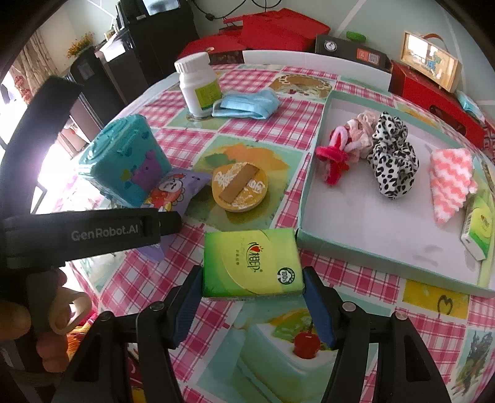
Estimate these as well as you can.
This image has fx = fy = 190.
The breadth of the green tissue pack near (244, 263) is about 6.0 cm.
